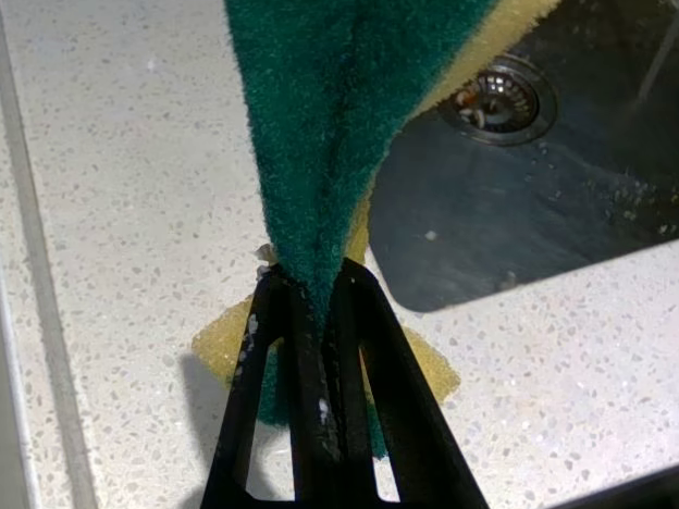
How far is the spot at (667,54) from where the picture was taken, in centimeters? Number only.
71
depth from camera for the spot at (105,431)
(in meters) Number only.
0.29
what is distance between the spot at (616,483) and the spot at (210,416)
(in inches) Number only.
7
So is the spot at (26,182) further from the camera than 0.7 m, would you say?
no
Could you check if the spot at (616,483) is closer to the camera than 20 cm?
no
